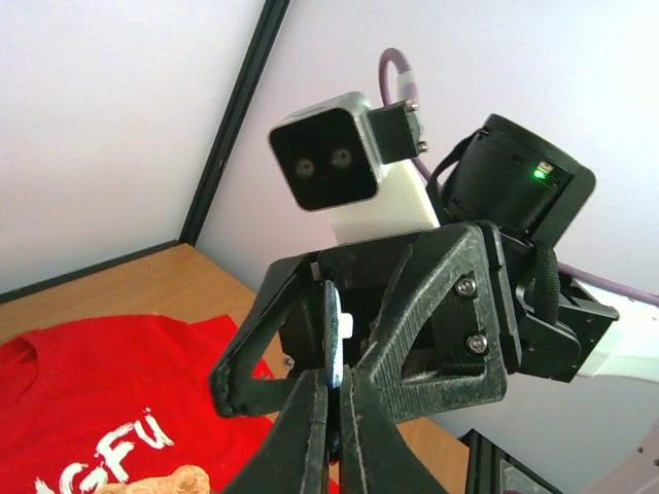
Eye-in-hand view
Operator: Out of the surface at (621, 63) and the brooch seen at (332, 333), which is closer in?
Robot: brooch seen at (332, 333)
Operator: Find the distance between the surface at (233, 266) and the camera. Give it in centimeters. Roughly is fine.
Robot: 91
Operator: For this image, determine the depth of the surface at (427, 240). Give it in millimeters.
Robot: 149
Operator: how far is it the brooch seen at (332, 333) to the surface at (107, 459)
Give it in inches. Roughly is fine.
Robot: 19
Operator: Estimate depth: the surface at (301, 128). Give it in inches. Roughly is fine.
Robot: 7
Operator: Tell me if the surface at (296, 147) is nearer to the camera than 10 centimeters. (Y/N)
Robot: N.
